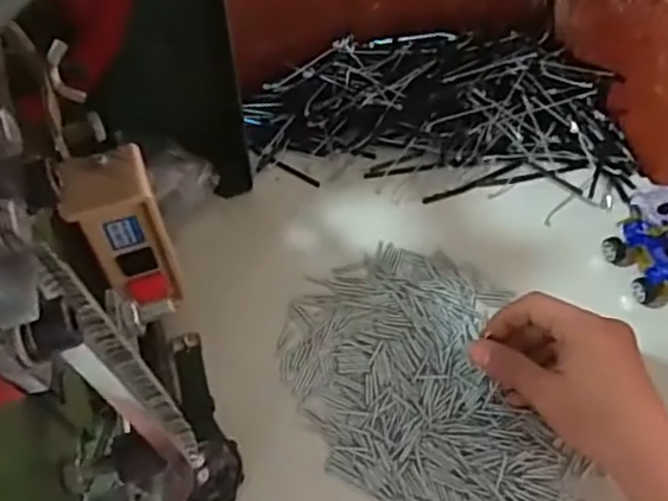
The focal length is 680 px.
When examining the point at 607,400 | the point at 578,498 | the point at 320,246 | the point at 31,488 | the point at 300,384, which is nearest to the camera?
the point at 31,488

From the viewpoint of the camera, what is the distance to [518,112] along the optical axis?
0.57 metres

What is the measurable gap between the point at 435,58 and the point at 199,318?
0.30 m

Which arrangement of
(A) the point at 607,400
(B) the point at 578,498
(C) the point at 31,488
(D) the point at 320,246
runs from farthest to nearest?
(D) the point at 320,246, (B) the point at 578,498, (A) the point at 607,400, (C) the point at 31,488

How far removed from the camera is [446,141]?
0.58 meters

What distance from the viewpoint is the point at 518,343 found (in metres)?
0.46

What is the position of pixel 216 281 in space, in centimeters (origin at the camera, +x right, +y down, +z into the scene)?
(-9.1, 2.4, 52.8)

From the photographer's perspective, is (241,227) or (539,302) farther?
(241,227)

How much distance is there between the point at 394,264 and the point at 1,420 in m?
0.34

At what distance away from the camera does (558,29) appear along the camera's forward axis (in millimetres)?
656

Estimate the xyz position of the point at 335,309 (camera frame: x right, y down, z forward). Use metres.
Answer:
(0.001, 0.044, 0.511)

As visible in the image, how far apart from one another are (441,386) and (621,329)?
0.12 meters

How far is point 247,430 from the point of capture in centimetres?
45.8

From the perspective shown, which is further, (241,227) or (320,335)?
(241,227)

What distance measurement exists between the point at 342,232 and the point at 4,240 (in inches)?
16.74

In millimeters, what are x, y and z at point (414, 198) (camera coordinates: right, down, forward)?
(67, -43, 570)

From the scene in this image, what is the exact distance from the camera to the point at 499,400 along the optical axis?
18.20 inches

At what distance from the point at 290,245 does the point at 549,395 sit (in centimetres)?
23.3

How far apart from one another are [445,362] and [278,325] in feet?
0.41

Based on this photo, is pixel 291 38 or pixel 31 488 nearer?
pixel 31 488

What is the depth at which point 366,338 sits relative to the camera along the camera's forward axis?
49.5cm

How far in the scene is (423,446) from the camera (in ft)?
1.47

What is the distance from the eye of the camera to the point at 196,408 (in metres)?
0.46
